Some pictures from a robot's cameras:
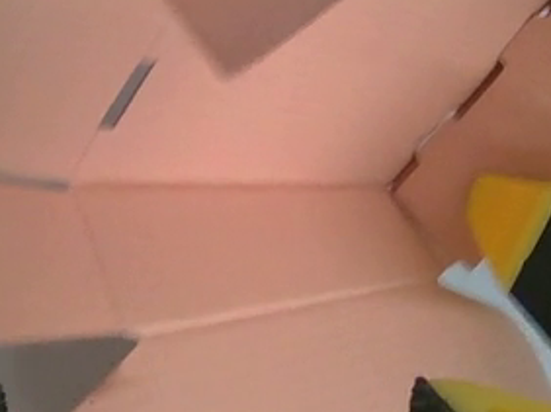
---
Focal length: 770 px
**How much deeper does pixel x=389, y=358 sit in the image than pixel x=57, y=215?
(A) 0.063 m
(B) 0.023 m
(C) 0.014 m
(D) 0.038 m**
(A)

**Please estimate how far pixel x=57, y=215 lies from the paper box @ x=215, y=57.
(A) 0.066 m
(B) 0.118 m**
(A)

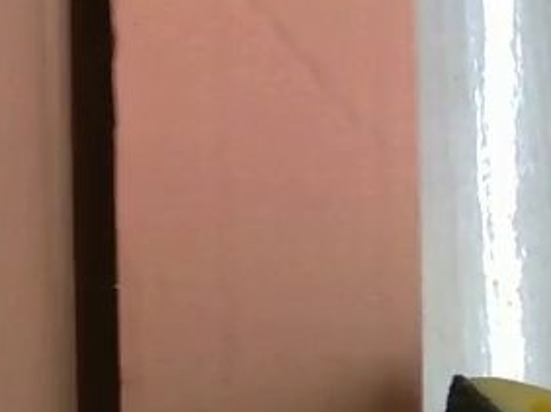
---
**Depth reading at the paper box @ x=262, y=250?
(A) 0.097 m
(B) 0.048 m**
(A)

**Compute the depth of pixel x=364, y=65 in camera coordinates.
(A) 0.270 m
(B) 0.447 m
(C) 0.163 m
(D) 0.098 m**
(D)

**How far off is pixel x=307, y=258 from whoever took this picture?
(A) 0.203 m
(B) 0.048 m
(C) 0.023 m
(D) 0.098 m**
(D)

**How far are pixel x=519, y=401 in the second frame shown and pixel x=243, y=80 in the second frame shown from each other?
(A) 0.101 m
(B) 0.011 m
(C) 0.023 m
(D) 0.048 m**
(D)

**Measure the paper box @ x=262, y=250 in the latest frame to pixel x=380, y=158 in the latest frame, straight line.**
0.019 m.

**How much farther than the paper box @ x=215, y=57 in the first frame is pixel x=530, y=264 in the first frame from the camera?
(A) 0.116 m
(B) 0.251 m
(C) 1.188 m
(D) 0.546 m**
(A)

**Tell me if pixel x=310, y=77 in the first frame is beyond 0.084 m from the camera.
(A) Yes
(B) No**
(A)

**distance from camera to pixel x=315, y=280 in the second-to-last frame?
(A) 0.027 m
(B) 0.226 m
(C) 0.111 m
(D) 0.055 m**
(B)

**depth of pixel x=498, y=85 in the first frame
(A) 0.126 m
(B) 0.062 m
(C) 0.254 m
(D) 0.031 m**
(C)

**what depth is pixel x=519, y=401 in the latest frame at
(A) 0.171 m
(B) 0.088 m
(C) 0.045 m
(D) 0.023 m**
(B)

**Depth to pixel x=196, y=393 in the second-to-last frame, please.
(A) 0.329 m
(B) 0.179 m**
(B)

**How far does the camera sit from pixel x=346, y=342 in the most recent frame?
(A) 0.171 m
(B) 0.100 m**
(B)

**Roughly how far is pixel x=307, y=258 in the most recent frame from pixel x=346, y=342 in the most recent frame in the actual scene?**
0.012 m.

